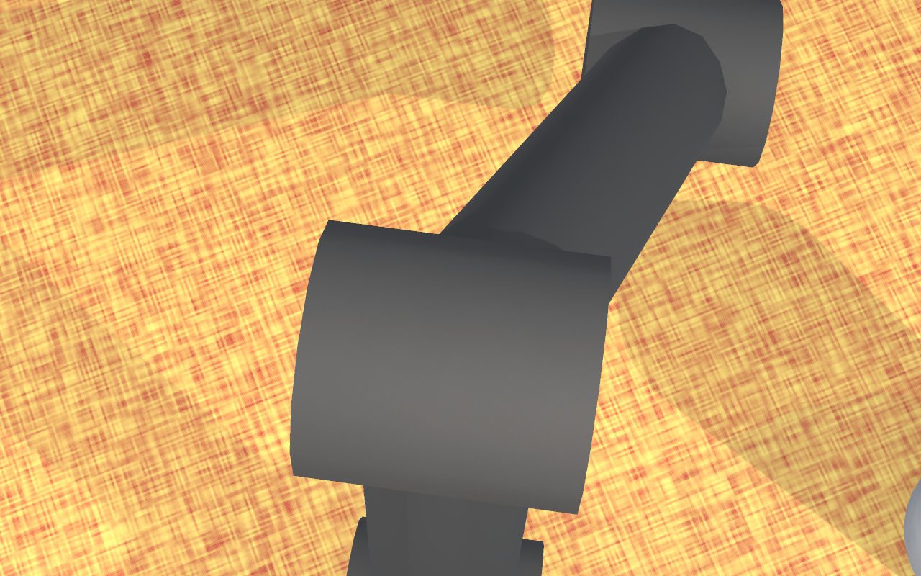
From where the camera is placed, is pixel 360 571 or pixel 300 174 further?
pixel 300 174

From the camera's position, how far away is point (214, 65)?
839 mm

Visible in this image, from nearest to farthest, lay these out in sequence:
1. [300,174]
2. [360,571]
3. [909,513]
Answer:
[360,571] → [909,513] → [300,174]

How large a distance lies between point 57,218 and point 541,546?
0.321 m

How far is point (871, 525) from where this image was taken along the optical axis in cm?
77.3

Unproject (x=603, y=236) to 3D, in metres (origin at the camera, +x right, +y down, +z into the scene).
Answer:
(0.042, -0.015, 0.475)

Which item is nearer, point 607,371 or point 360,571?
point 360,571

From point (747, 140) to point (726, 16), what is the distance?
0.161 feet

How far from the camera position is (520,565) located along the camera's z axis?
0.630m

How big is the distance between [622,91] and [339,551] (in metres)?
0.308

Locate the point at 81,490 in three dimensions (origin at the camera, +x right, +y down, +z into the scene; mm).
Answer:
(-181, 97, 778)

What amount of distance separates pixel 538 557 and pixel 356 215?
24.4 centimetres

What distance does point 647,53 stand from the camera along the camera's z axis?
0.597 meters

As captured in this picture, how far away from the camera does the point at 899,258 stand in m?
0.810

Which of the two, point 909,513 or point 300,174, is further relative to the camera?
point 300,174

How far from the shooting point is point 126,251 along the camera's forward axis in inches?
31.93

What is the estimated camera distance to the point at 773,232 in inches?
32.03

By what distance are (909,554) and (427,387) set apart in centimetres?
44.0

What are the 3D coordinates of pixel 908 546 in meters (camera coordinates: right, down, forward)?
(0.211, 0.122, 0.766)

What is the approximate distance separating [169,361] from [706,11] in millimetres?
320

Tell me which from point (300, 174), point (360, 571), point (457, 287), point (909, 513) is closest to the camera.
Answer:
point (457, 287)

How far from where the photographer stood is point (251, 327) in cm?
80.0

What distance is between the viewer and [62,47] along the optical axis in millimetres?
841
